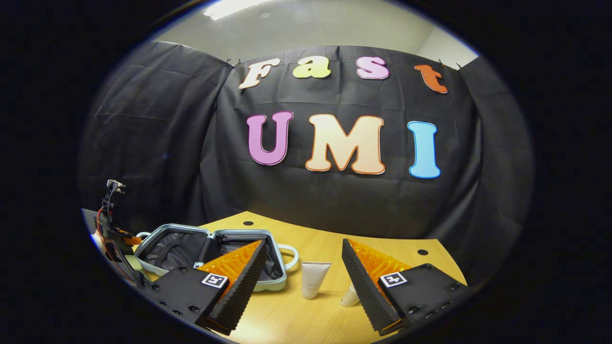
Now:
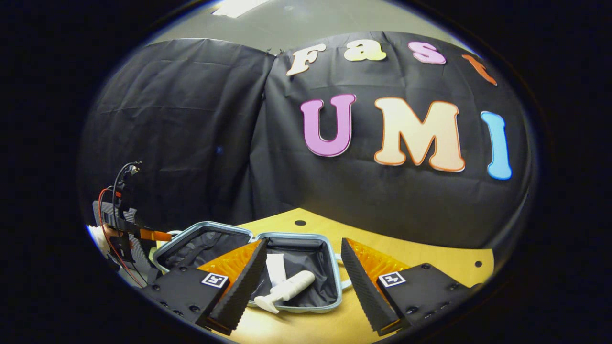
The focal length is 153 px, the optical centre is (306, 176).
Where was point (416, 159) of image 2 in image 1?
[340, 166]
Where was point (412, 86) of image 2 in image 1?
[345, 102]
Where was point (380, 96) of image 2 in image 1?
[314, 113]
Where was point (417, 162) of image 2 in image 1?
[340, 168]
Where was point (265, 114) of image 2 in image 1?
[215, 125]
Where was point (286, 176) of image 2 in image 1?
[232, 183]
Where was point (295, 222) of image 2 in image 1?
[244, 223]
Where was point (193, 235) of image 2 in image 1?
[160, 236]
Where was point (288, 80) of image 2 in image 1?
[239, 94]
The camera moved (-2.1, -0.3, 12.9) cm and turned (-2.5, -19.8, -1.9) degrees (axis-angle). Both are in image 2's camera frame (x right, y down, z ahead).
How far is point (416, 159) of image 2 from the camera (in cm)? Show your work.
Same point in image 1: (340, 166)
Lens distortion: too large to triangulate
Estimated depth ≈ 44.9 cm
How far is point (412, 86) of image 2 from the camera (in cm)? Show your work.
Same point in image 1: (345, 102)
Lens distortion: too large to triangulate
Estimated depth ≈ 44.2 cm
